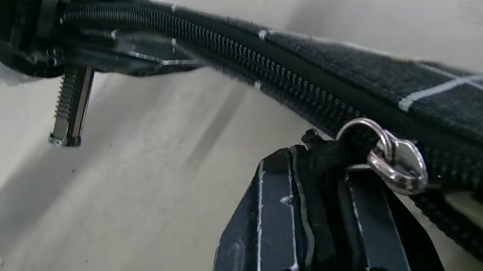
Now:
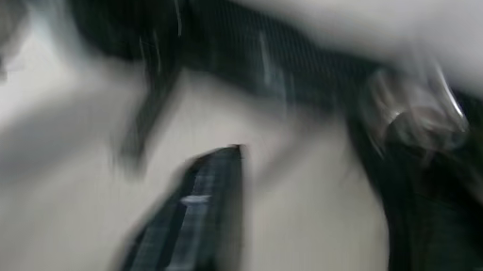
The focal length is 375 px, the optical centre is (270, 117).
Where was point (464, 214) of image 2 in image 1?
on the gripper
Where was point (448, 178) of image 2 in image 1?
on the gripper
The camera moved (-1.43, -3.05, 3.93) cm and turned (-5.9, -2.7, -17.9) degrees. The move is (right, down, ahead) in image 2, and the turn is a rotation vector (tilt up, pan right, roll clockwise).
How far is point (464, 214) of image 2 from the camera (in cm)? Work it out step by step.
In image 1: it moves with the camera, so can't triangulate
Depth ≈ 7.2 cm
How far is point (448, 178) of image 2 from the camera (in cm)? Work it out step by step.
In image 1: it moves with the camera, so can't triangulate
Depth ≈ 7.9 cm
